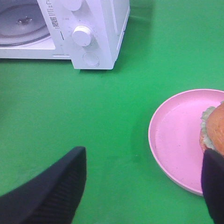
How should I move, left or right, to get my gripper in line with the pink plate @ (176,135)? Right
Give the along-axis distance from the fingertip plane to the pink plate @ (176,135). 10.4 inches
